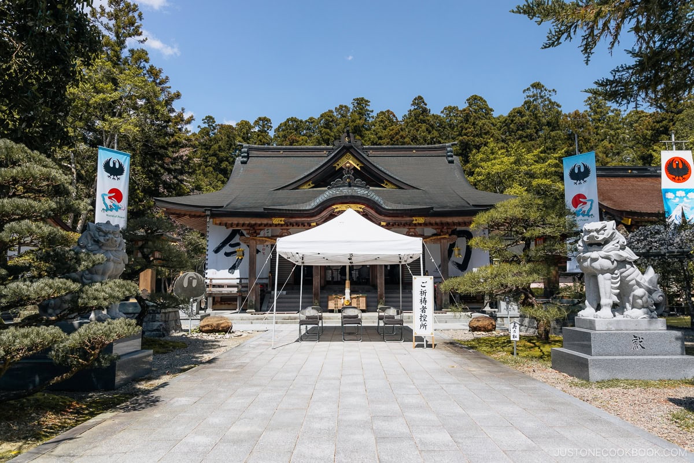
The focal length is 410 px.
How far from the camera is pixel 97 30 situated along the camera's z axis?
5684 mm

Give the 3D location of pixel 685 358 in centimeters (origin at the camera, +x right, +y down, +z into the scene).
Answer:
(477, 179, 579)

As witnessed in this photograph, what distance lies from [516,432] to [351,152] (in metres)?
15.2

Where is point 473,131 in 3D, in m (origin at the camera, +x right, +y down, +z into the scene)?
(10.97, -8.62, 35.44)

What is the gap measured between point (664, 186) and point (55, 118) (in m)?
14.3

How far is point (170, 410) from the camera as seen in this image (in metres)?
4.66

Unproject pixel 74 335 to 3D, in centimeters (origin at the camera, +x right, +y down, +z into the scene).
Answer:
(-271, 104, 408)

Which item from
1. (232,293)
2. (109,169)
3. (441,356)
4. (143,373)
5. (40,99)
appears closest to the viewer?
(40,99)

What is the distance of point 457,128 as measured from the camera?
36562 mm

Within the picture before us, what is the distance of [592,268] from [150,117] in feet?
69.7

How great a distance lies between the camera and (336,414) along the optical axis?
176 inches

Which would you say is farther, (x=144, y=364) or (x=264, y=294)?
(x=264, y=294)

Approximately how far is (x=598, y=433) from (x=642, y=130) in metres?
33.5

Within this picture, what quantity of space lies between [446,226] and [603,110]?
104ft

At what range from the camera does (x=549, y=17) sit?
22.1 ft

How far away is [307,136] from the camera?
40500 millimetres

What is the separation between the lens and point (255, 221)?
53.3 ft

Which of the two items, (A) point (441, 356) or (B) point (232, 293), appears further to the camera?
(B) point (232, 293)

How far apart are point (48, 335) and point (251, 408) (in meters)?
2.18

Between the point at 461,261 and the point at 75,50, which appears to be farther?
the point at 461,261

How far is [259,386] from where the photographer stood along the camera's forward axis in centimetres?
578

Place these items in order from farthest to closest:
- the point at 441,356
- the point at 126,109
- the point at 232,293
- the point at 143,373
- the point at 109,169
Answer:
the point at 126,109 → the point at 232,293 → the point at 109,169 → the point at 441,356 → the point at 143,373

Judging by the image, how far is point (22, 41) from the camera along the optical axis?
5.16 metres
